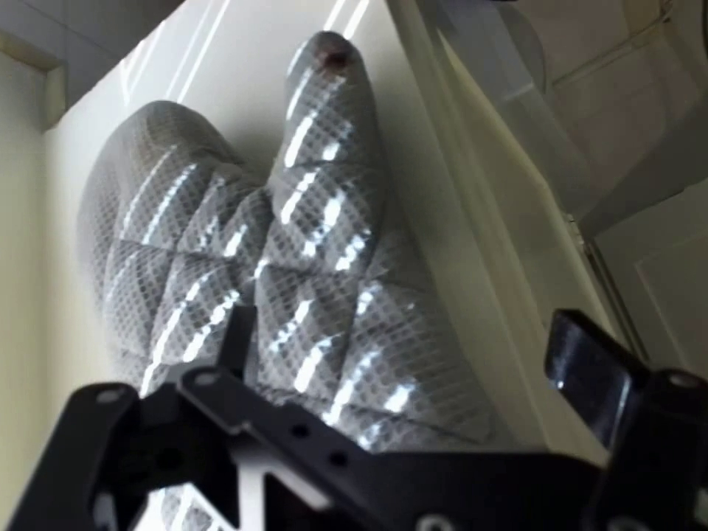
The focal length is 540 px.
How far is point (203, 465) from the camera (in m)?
0.12
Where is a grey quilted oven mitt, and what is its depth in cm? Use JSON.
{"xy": [208, 238], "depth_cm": 23.4}
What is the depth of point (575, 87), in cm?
110.3
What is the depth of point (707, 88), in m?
0.97
